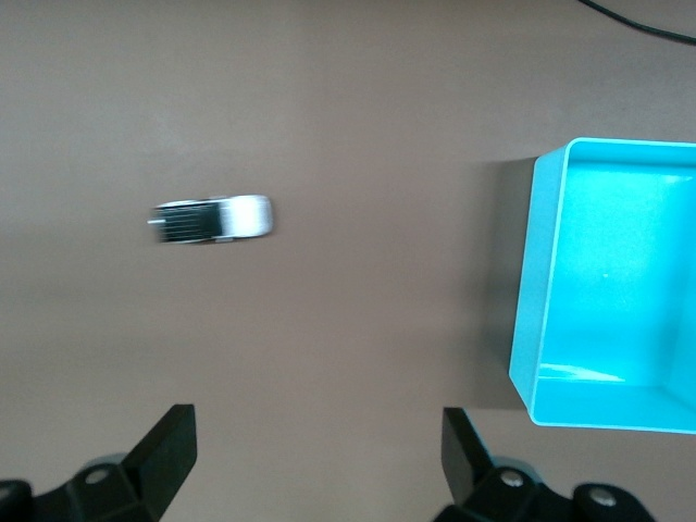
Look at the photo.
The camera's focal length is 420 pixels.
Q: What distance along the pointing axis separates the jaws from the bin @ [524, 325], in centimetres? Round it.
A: Roughly 34 centimetres.
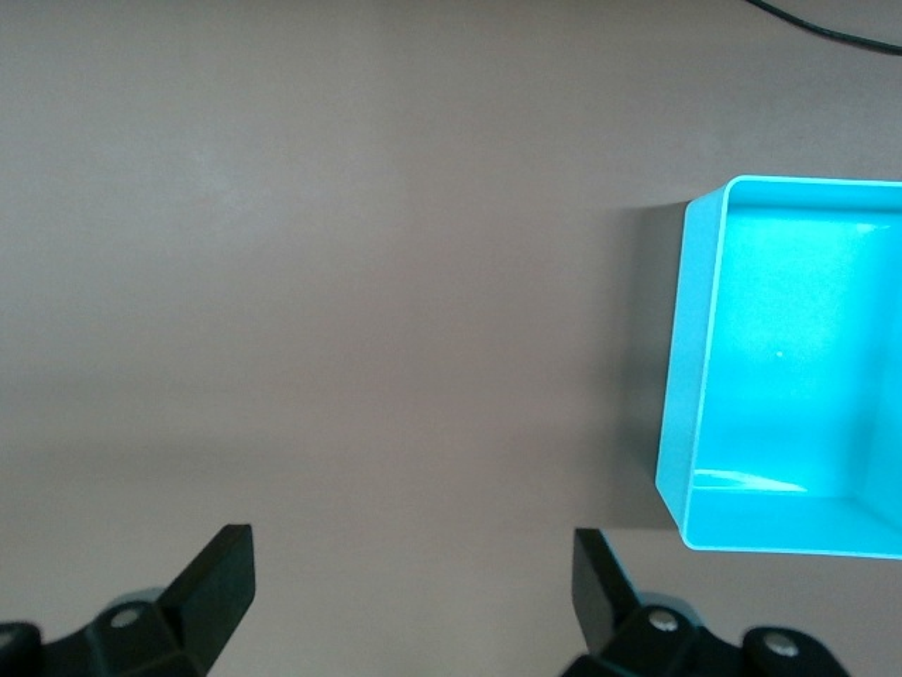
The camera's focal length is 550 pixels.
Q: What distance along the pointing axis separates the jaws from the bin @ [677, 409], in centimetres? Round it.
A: Roughly 34 centimetres.
